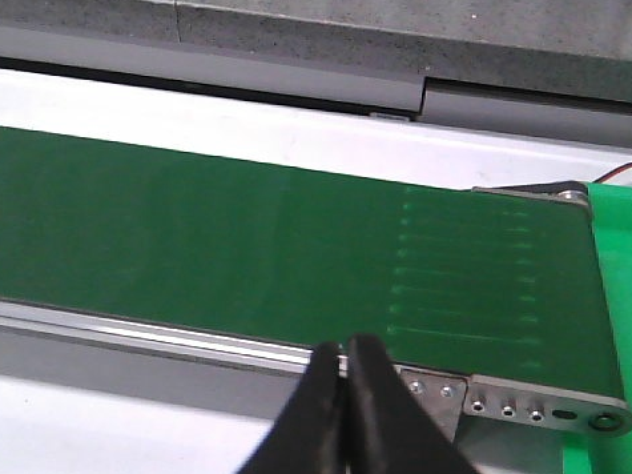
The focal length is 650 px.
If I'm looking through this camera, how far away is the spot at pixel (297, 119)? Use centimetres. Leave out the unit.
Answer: 63
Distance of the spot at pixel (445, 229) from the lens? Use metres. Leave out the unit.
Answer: 0.41
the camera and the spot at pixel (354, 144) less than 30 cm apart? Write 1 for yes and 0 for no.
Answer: 0
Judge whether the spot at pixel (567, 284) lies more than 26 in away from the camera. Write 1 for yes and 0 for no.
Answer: 0
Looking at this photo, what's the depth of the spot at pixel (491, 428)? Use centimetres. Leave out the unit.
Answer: 39
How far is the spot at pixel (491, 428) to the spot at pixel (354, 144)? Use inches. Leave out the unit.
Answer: 12
